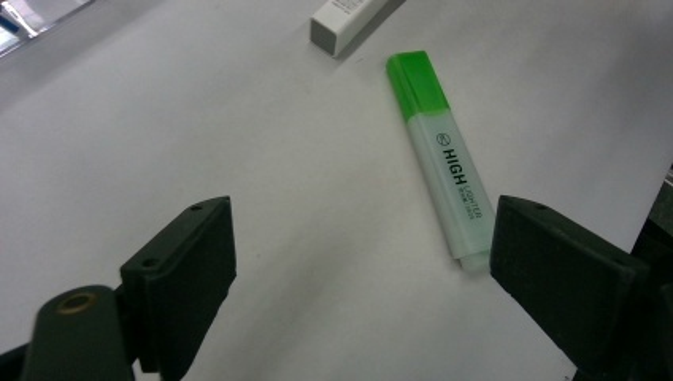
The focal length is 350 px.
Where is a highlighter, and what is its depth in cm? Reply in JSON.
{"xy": [464, 208], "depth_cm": 16.1}
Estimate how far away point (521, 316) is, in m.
0.162
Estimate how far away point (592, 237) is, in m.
0.074
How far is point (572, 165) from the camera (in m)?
0.196
